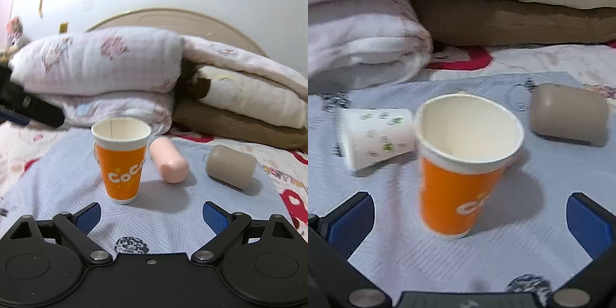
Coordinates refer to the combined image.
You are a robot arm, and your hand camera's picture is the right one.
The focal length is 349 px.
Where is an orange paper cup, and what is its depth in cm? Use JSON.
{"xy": [462, 169], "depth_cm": 26.0}
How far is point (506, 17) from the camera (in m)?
0.68
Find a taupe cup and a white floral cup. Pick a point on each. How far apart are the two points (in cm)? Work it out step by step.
Taupe cup: pixel (570, 115), depth ≈ 46.5 cm
White floral cup: pixel (376, 138), depth ≈ 36.7 cm
Gap across the image ≈ 24.1 cm
Depth gap = 46.5 − 36.7 = 9.8 cm
Total distance = √(gap across the image² + depth gap²) = √(24.1² + 9.8²) = 26.0 cm
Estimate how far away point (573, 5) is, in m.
0.74
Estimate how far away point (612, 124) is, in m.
0.56
